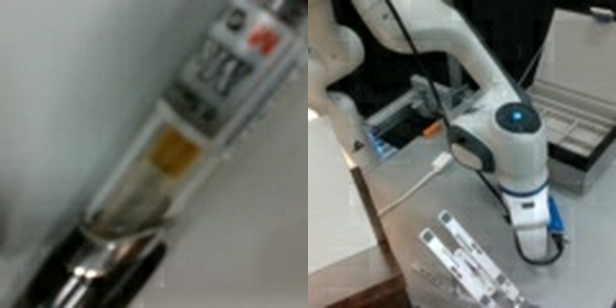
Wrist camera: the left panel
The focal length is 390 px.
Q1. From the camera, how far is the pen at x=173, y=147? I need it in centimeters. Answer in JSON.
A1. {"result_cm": 4.8}

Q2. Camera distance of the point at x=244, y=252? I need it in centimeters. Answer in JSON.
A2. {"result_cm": 6.4}

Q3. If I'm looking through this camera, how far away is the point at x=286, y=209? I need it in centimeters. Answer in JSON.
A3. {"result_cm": 6.1}

